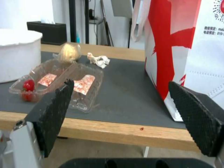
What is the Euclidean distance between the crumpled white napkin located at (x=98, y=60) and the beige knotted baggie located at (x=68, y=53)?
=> 133 millimetres.
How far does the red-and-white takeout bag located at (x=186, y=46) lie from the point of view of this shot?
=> 241 millimetres.
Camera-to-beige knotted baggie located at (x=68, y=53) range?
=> 486 millimetres.
